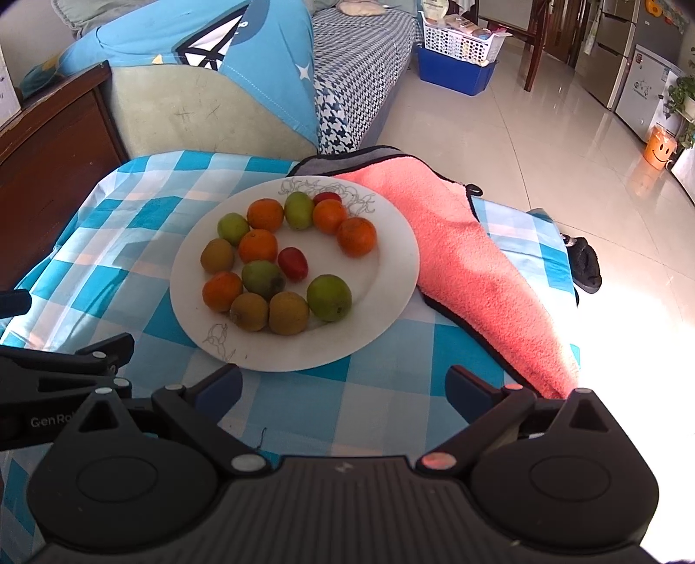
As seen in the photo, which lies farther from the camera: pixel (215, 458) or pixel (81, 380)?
pixel (81, 380)
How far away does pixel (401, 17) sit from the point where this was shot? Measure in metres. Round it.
roughly 1.10 meters
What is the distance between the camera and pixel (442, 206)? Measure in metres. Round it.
roughly 0.27 meters
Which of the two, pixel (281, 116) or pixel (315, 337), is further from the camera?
pixel (281, 116)
